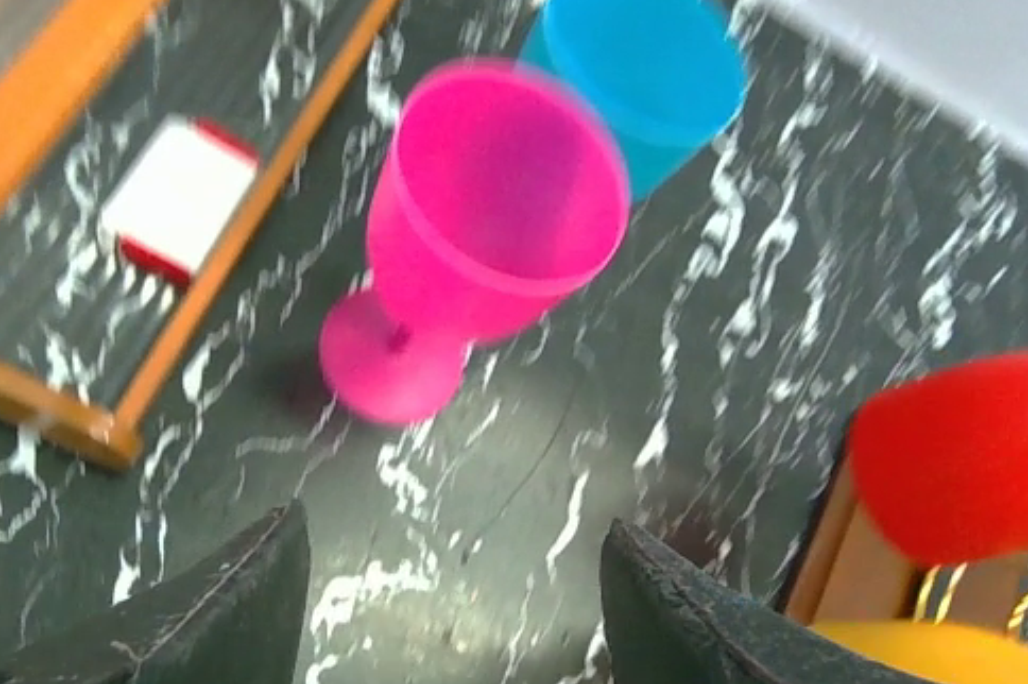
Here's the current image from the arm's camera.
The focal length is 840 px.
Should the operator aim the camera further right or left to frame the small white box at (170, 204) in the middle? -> left
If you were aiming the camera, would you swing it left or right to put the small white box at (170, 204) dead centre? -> left
